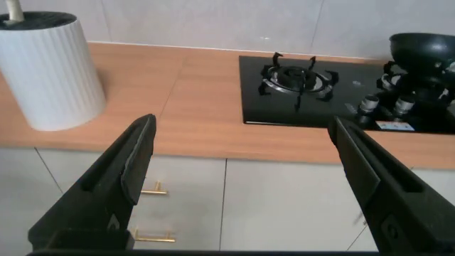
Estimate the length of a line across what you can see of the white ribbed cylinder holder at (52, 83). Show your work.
Physical size ≈ 19.1 cm
Edges: (34, 29), (68, 128)
Size in pixels = sqrt((68 - 34)^2 + (128 - 29)^2) = 105 px
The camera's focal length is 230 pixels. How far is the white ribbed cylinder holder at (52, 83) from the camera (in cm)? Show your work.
Depth = focal length * physical size / size in pixels = 230 * 19.1 / 105 = 41.8 cm
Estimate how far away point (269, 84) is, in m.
0.671
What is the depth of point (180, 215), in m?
0.632
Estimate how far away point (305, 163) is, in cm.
47.4
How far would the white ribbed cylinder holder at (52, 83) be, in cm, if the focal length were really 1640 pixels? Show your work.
Depth = focal length * physical size / size in pixels = 1640 * 19.1 / 105 = 298.3 cm
